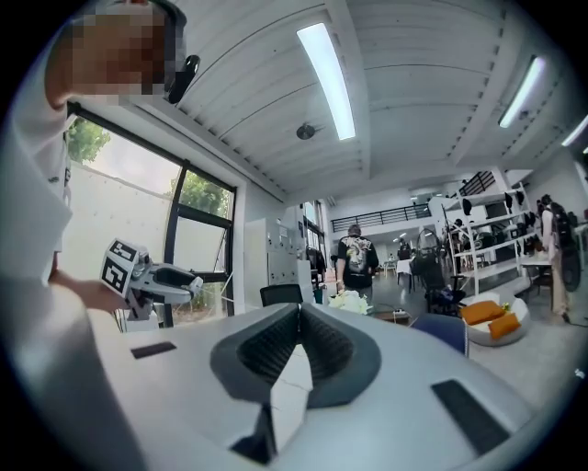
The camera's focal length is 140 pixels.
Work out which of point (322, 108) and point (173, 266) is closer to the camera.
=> point (173, 266)
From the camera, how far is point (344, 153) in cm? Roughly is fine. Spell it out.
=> two hundred five centimetres
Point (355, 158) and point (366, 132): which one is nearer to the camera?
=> point (366, 132)
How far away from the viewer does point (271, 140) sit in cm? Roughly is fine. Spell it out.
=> one hundred seventy-five centimetres
